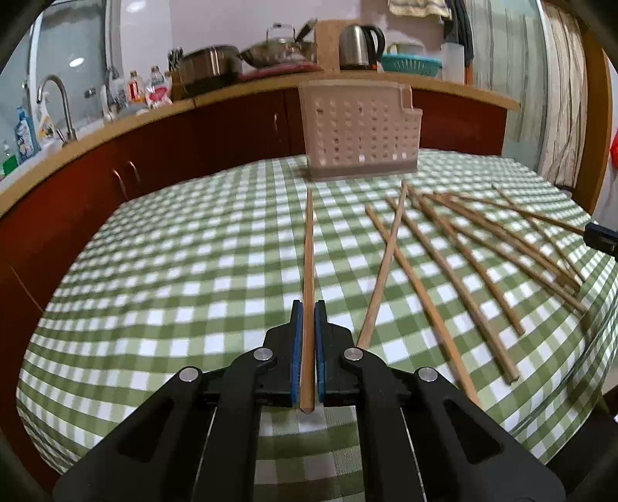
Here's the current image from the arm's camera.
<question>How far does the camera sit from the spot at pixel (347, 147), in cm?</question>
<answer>30.8</answer>
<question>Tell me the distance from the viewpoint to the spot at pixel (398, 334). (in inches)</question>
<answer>5.5</answer>
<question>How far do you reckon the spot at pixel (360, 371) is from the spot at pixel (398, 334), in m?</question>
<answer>0.083</answer>
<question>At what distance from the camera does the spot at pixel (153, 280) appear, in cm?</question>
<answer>19.8</answer>
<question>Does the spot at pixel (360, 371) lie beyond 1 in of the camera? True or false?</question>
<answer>True</answer>
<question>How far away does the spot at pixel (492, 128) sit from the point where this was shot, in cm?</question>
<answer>51.4</answer>
